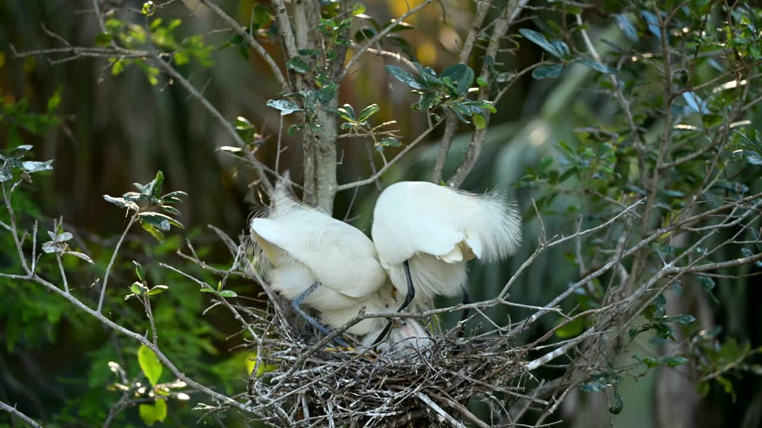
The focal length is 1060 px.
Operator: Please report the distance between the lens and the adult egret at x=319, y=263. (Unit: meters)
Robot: About 1.852 m from the camera.
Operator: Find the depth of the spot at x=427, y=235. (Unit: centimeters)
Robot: The depth is 172.3 cm.
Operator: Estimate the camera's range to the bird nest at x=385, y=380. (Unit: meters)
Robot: It's roughly 1.724 m from the lens.
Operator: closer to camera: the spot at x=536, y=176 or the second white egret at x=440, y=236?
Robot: Pretty sure it's the second white egret at x=440, y=236.
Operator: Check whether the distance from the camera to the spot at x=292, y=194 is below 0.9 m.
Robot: no
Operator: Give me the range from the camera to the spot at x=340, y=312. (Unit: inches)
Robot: Depth: 77.7 in.
